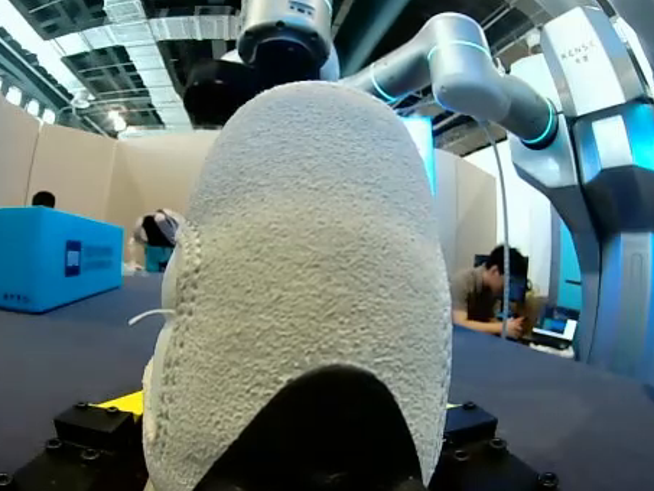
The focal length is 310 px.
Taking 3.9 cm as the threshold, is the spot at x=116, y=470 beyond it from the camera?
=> yes
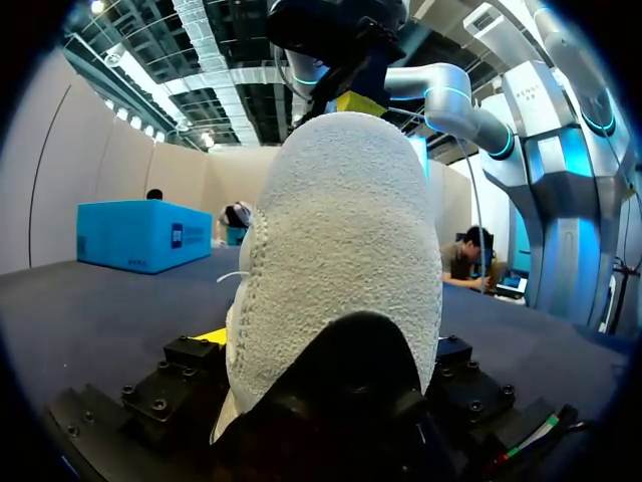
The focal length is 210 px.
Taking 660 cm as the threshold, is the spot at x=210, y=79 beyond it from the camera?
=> no
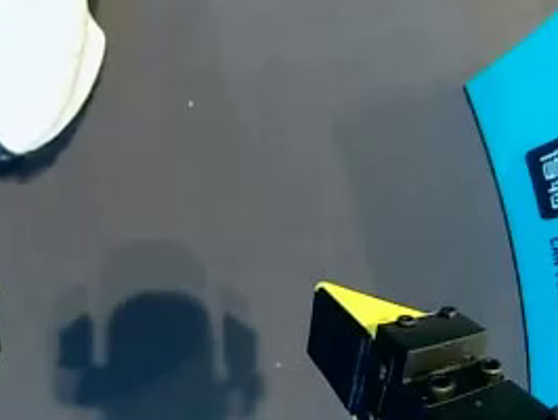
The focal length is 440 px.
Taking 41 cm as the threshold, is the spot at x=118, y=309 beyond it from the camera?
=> no
